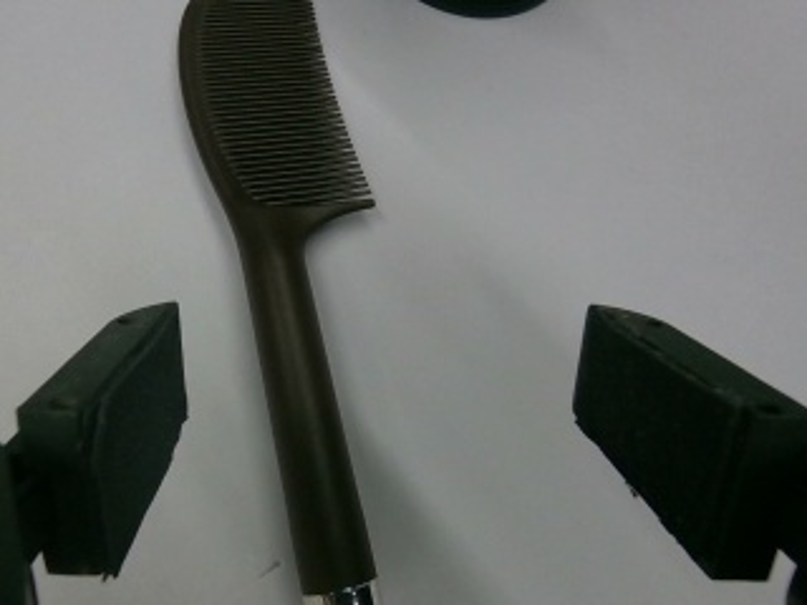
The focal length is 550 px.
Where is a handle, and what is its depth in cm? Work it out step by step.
Pixel: (326, 523)
Edge pixels: (270, 418), (337, 405)
Size in the image = sqrt((337 - 270)^2 + (418 - 405)^2) = 68 px
Real size ≈ 1.8 cm
Distance from the camera = focal length * real size / size in the image = 550 * 1.8 / 68 = 14.6 cm
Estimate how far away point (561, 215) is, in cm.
18.5
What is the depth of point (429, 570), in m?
0.147
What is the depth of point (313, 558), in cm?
13.4
